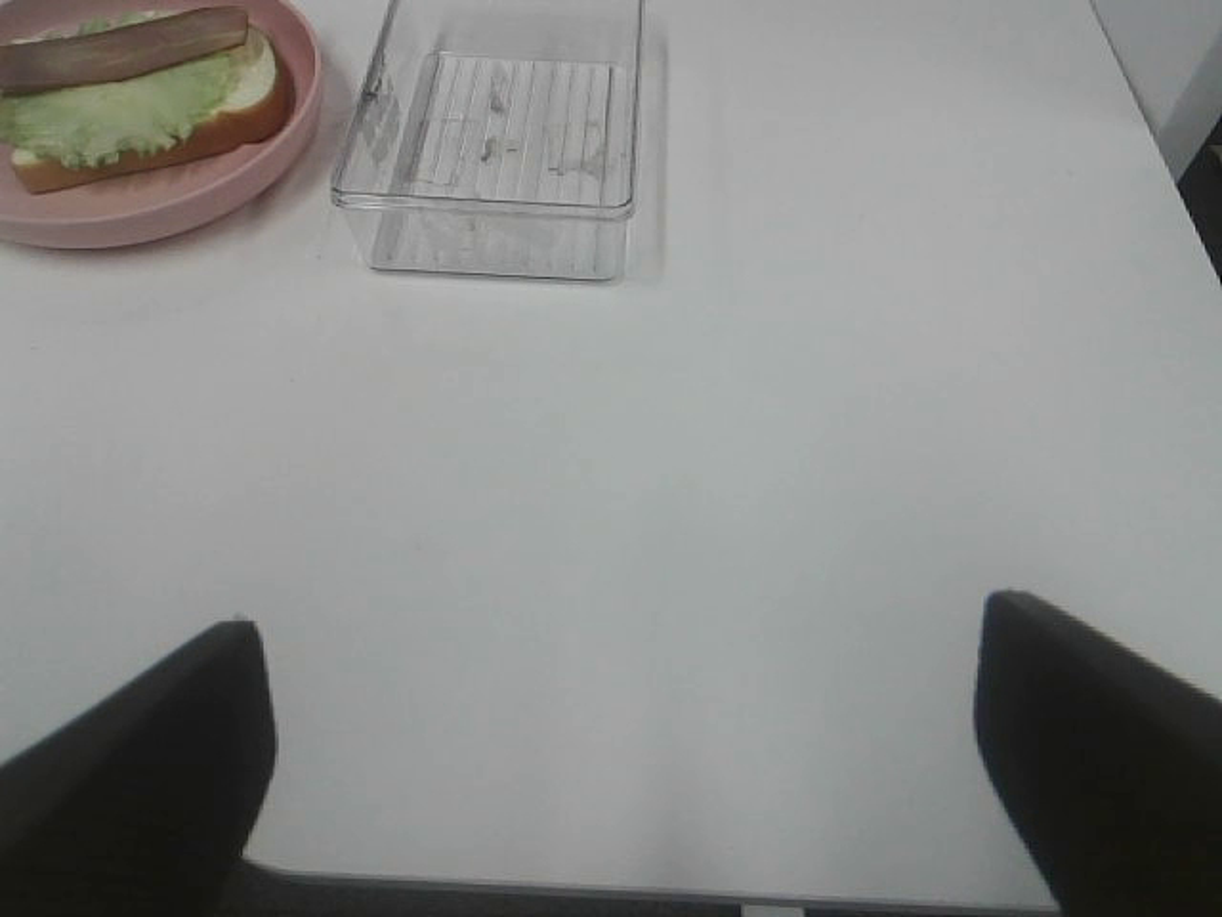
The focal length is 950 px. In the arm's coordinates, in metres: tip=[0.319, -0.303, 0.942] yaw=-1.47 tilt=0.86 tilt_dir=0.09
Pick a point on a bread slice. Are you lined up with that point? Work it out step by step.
Bread slice: at (252, 113)
Spot straight below the gripper: (581, 841)
Offset right in the picture: about -0.169 m
Offset up in the picture: about 0.340 m
Picture right, in the arm's axes = (cos(yaw), sin(yaw)) = (cos(-1.47), sin(-1.47)) = (0.101, -0.995)
Picture up, in the arm's axes = (-sin(yaw), cos(yaw)) = (0.995, 0.101)
Move = offset right * picture right + offset up * picture up = -0.169 * (0.101, -0.995) + 0.340 * (0.995, 0.101) = (0.321, 0.202) m
New position = tip + move = (0.319, -0.303) + (0.321, 0.202) = (0.640, -0.101) m
Length of the move = sqrt(0.321^2 + 0.202^2) = 0.379 m
Lined up (within 0.02 m)? 0.379 >= 0.02, so no
